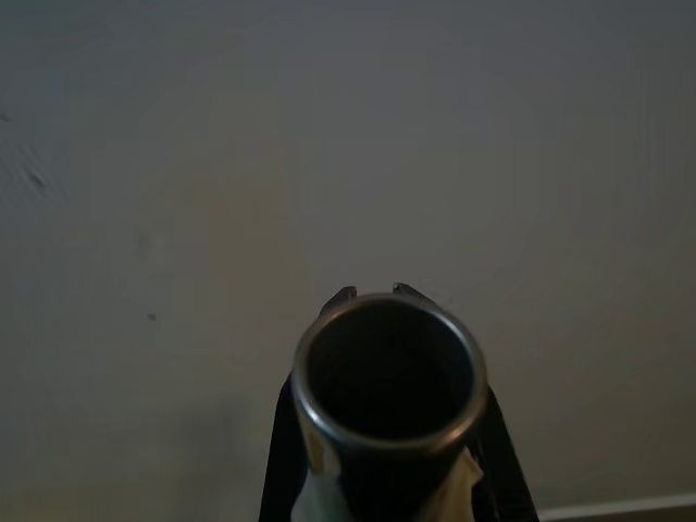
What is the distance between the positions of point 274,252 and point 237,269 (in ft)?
0.13

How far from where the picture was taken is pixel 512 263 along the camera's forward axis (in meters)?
0.41

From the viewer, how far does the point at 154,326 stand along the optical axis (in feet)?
1.41

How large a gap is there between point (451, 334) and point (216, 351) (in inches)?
16.61

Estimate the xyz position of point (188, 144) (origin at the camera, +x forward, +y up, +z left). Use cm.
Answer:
(33.0, 9.0, 12.0)

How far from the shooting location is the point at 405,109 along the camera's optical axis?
32.3 centimetres

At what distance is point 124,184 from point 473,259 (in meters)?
0.30

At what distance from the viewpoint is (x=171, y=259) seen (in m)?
0.39

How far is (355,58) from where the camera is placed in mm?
301

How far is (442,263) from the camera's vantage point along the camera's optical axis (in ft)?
1.32

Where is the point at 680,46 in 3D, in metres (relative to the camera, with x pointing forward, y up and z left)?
(0.304, 0.152, -0.234)

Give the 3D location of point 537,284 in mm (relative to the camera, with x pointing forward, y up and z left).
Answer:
(420, -21, -184)

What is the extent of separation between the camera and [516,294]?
0.42 meters

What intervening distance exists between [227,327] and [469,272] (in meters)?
0.24

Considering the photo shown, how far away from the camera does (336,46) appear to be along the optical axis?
29.6cm

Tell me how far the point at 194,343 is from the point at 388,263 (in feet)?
0.70

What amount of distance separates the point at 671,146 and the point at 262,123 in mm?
323

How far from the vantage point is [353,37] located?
293mm

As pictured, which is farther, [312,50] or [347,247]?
[347,247]

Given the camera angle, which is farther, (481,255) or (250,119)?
(481,255)

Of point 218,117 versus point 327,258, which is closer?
point 218,117
